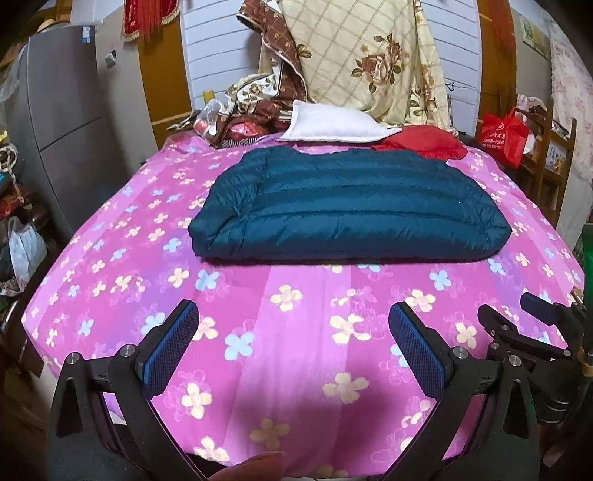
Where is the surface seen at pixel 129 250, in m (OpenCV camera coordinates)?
(-0.336, 0.018, 0.381)

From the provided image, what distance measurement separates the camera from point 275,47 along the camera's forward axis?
29.02 inches

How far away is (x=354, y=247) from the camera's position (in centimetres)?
29.3

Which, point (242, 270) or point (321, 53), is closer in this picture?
point (242, 270)

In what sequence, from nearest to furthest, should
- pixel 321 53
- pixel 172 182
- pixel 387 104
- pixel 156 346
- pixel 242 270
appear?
pixel 156 346
pixel 242 270
pixel 172 182
pixel 321 53
pixel 387 104

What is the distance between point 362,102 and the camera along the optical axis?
0.907m

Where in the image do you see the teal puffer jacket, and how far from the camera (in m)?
[348,207], 0.304 m

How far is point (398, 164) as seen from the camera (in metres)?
0.383

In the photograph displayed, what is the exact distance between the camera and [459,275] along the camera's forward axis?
0.935 feet

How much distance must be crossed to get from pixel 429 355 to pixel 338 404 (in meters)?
0.166

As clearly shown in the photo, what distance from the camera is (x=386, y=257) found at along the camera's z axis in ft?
1.073

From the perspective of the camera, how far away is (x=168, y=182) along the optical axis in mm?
605

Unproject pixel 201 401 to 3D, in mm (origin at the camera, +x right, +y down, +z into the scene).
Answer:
(-97, 169, 184)

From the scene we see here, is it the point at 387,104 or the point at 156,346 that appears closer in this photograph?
the point at 156,346

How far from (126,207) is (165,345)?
25.57 inches

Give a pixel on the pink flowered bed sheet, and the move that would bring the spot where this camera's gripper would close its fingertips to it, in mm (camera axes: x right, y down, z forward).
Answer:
(296, 333), offset (4, 71, 118)

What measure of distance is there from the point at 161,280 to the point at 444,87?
1284mm

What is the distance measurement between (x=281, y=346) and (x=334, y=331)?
63 millimetres

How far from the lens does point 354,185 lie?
1.095 feet
